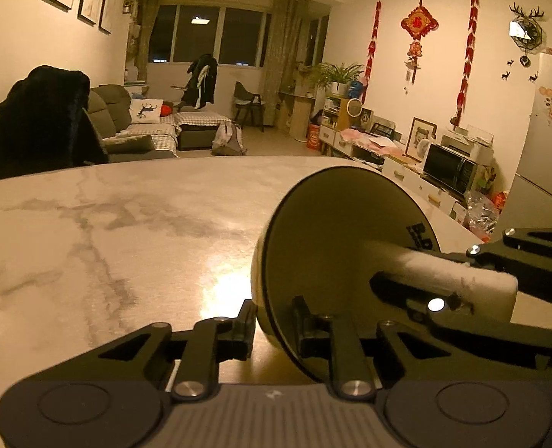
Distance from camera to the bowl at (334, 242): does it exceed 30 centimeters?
No

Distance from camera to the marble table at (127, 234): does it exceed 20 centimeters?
Yes

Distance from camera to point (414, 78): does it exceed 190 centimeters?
Yes

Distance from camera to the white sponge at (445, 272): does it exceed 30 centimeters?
No

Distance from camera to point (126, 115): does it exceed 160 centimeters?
Yes

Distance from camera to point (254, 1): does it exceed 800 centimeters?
No

